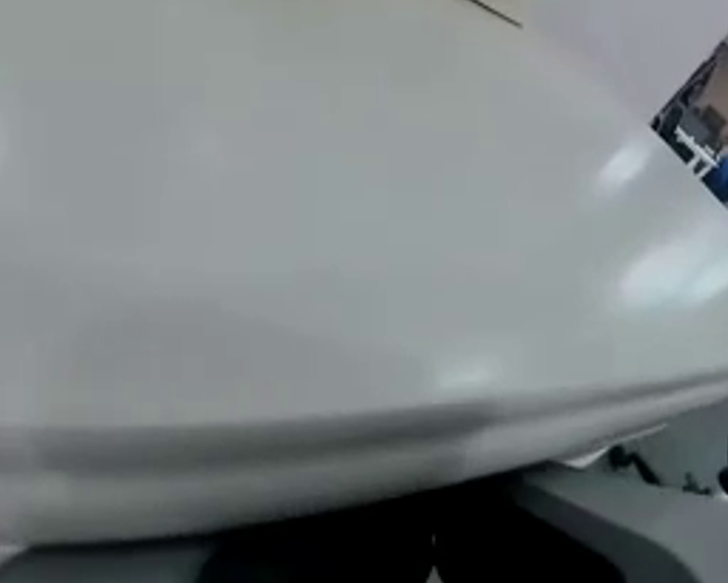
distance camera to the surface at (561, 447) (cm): 9.5
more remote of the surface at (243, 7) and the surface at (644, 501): surface at (243, 7)
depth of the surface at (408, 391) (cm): 8.0
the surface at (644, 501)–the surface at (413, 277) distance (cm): 6.9
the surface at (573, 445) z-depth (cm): 9.6
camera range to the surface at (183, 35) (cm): 10.9
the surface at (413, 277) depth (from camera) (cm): 9.6
